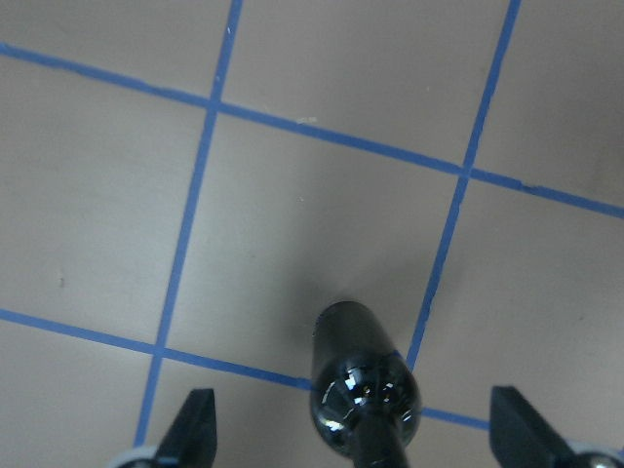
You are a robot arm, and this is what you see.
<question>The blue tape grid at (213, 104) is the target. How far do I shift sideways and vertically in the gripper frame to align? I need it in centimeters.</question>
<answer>Shift 10.9cm left and 15.3cm up.</answer>
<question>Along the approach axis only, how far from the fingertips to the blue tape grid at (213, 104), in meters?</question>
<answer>Something like 0.286m.</answer>
